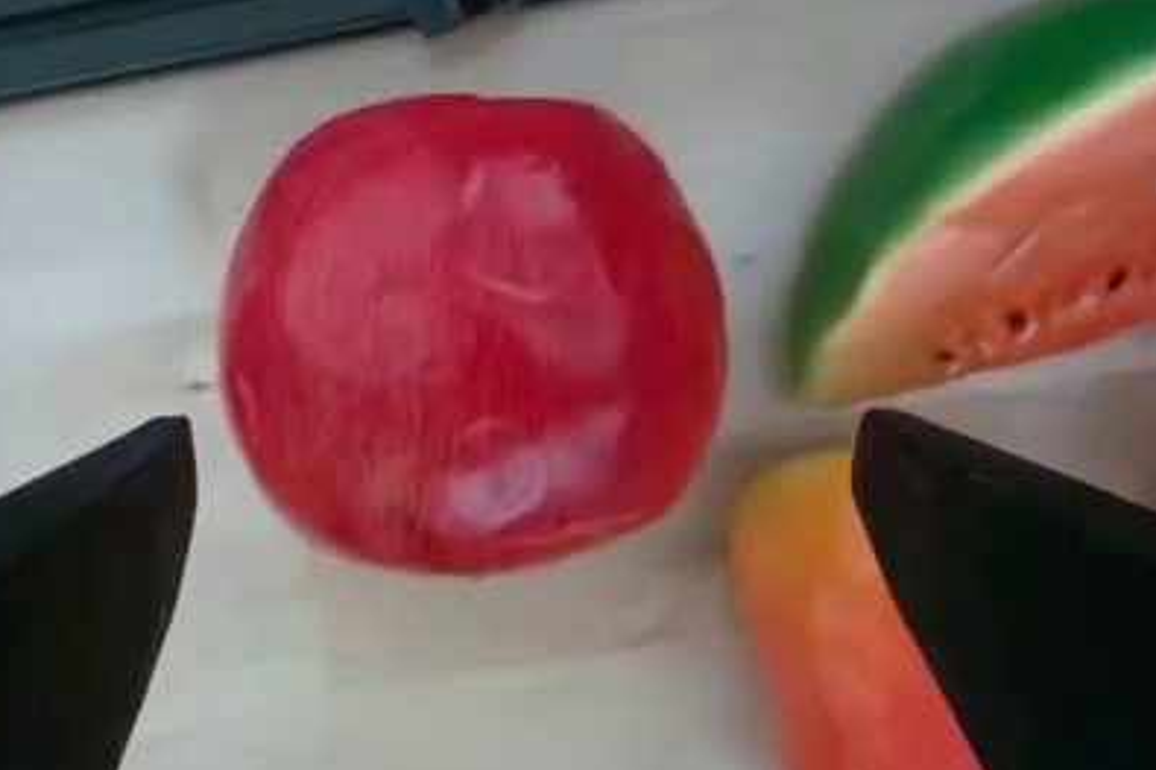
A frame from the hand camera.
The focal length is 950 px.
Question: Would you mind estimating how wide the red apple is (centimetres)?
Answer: About 7.5 centimeters.

